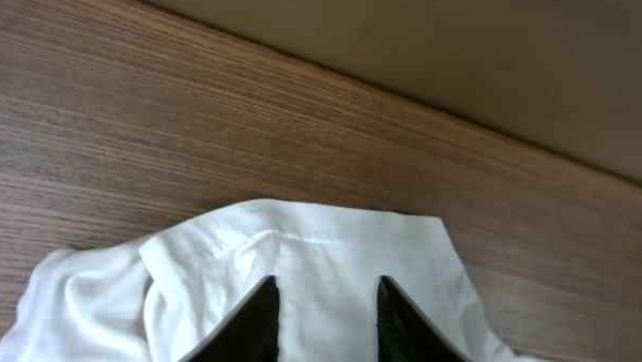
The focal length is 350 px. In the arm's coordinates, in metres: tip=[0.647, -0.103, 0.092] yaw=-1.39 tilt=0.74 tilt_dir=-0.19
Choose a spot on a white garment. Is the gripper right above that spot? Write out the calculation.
White garment: at (124, 302)
Going straight down, the gripper lands at: (274, 271)
Error right in the picture ≈ -0.067 m
Error up in the picture ≈ -0.013 m
Picture right, in the arm's axes = (cos(yaw), sin(yaw)) = (cos(-1.39), sin(-1.39)) = (0.180, -0.984)
Picture up, in the arm's axes = (-sin(yaw), cos(yaw)) = (0.984, 0.180)
Move = error right * picture right + error up * picture up = -0.067 * (0.180, -0.984) + (-0.013) * (0.984, 0.180) = (-0.025, 0.064) m
New position = tip + move = (0.647, -0.103) + (-0.025, 0.064) = (0.622, -0.039) m
Length of the move = sqrt((-0.025)^2 + 0.064^2) = 0.069 m
Lined up (within 0.02 m)? 0.069 >= 0.02, so no
